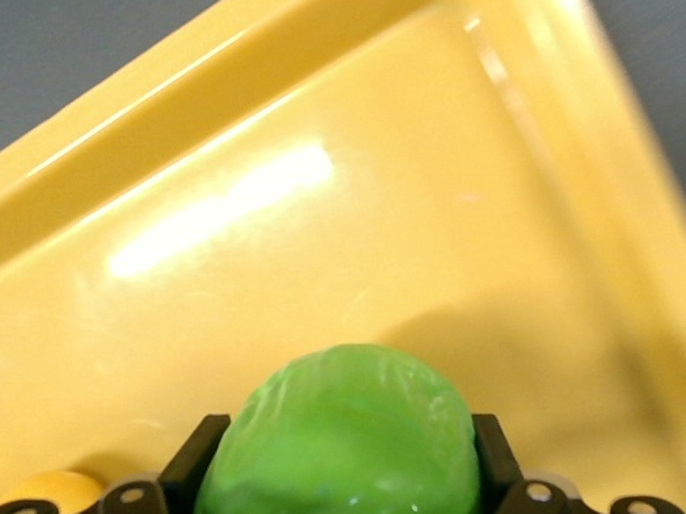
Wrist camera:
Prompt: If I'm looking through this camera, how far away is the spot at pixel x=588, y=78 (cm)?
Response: 14.1

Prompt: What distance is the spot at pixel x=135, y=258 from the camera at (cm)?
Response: 21.1

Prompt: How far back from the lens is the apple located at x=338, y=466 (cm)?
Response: 10.8

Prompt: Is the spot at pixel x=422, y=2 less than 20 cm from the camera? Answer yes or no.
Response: Yes.

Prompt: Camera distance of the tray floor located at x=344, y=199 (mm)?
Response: 187

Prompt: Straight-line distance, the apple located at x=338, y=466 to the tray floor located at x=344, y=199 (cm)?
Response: 10.2

